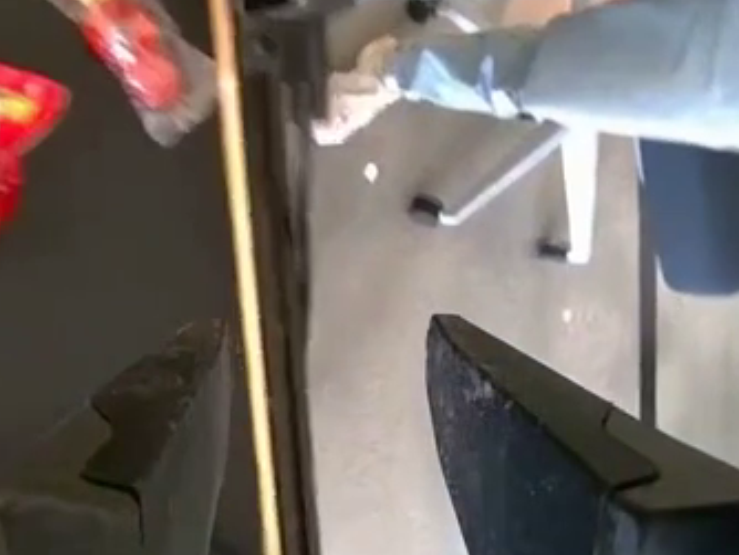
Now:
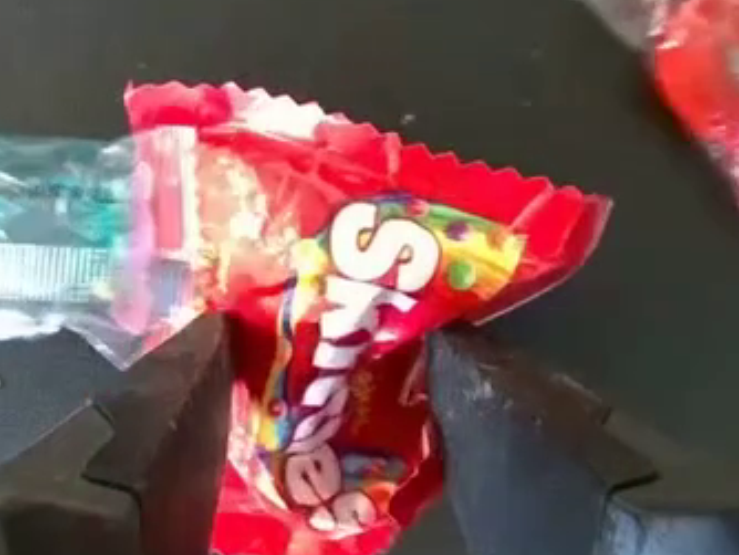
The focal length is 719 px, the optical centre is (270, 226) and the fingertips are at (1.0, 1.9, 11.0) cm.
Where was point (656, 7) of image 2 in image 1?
[79, 6]
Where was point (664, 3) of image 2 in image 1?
[82, 5]
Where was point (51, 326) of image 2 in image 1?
out of view
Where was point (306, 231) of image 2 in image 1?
out of view
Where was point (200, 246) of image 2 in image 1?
out of view
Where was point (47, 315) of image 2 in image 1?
out of view
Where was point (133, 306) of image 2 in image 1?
out of view
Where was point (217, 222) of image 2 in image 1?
out of view
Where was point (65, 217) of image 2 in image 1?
out of view
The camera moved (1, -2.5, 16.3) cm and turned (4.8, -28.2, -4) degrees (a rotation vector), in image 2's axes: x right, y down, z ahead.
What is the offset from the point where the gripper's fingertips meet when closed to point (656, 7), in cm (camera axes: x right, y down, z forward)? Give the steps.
In image 1: (79, 6)
Lens distortion: small
Without the rotation = (79, 6) rotated by (-4.8, 28.2, 4) degrees = (454, 72)
Shift in x = 454 - 656 = -202 px
Pixels from centre = 454 - 270 = 184 px
Depth = (focal length * move right - pixels from centre * move ahead) / shift = (719 * 1 - 184 * 16.3) / (-202) = (719 - 2999.2) / (-202) = -2280.2 / (-202) = 11.3 cm
Right of the camera = (x - centre x) * depth / focal length = (656 - 270) * 11.3 / 719 = 6.1 cm
Down from the camera = (y - centre y) * depth / focal length = (7 - 226) * 11.3 / 719 = -3.4 cm
Offset = (right, down, depth) - fingertips = (6.1, -3.4, 11.3) - (1.0, 1.9, 11.0) = (5.1, -5.3, 0.3) cm
Between the fingers? no
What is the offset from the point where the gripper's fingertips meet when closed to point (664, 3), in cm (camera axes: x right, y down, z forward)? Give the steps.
In image 1: (82, 5)
Lens distortion: small
Without the rotation = (82, 5) rotated by (-4.8, 28.2, 4) degrees = (457, 71)
Shift in x = 457 - 664 = -207 px
Pixels from centre = 457 - 270 = 187 px
Depth = (focal length * move right - pixels from centre * move ahead) / shift = (719 * 1 - 187 * 16.3) / (-207) = (719 - 3048.1) / (-207) = -2329.1 / (-207) = 11.3 cm
Right of the camera = (x - centre x) * depth / focal length = (664 - 270) * 11.3 / 719 = 6.2 cm
Down from the camera = (y - centre y) * depth / focal length = (3 - 226) * 11.3 / 719 = -3.5 cm
Offset = (right, down, depth) - fingertips = (6.2, -3.5, 11.3) - (1.0, 1.9, 11.0) = (5.2, -5.4, 0.3) cm
Between the fingers? no
